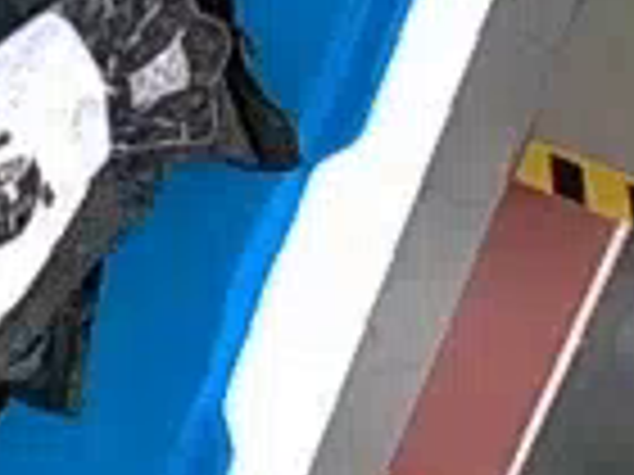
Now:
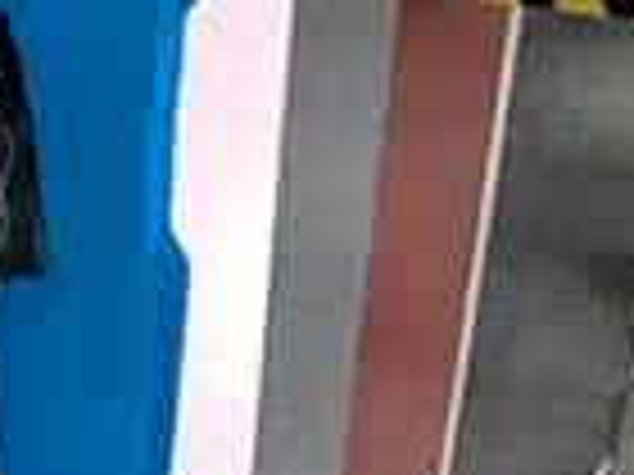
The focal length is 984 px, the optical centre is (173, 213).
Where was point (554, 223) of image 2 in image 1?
[604, 451]
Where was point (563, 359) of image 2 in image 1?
out of view
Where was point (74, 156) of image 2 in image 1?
[134, 289]
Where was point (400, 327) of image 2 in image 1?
out of view
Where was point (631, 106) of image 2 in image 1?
out of view
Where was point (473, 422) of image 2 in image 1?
out of view
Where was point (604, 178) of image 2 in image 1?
out of view
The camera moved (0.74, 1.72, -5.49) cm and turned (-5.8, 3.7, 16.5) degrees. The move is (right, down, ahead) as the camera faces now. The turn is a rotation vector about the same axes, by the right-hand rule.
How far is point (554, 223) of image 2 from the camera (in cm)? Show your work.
Match in image 1: (604, 451)
Lens distortion: small
With the camera's turn undone = (604, 451) rotated by (5.8, -3.7, -16.5) degrees = (560, 227)
Shift in x = 560 - 554 = 6 px, too small to triangulate
Estimated depth ≈ 405.3 cm
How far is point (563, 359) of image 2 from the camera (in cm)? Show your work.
Match in image 1: out of view, so can't triangulate
Estimated depth ≈ 472.3 cm
